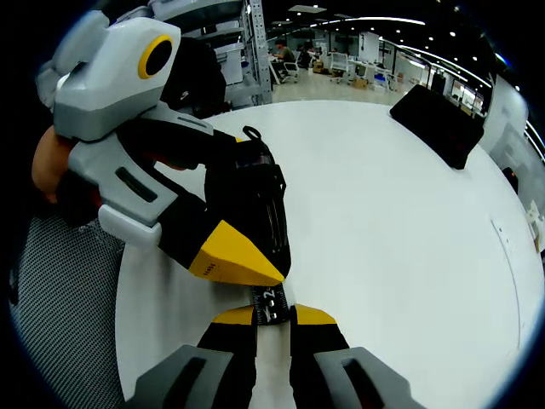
(1) Which is closest to the camera between the dark steel blade at 268,304 and the spot at pixel 410,239?
Solution: The dark steel blade at 268,304
(2) Tell me if the spot at pixel 304,153 is farther away than the spot at pixel 206,265.
Solution: Yes
(3) What's the depth of the spot at pixel 375,131 in this frame, in cm?
Solution: Roughly 28.2cm
